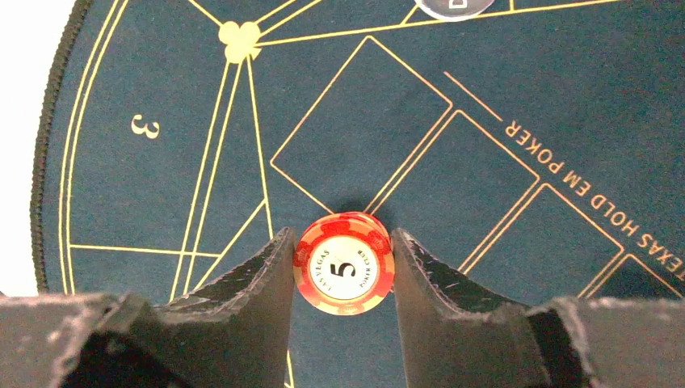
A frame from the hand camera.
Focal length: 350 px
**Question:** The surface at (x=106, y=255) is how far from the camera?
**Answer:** 0.210 meters

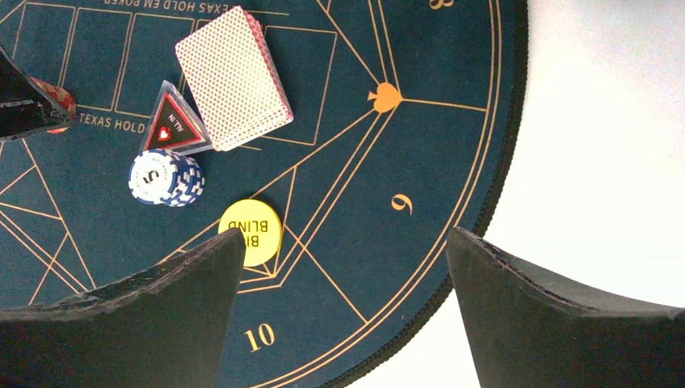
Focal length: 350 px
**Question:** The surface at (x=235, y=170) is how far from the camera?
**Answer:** 0.274 meters

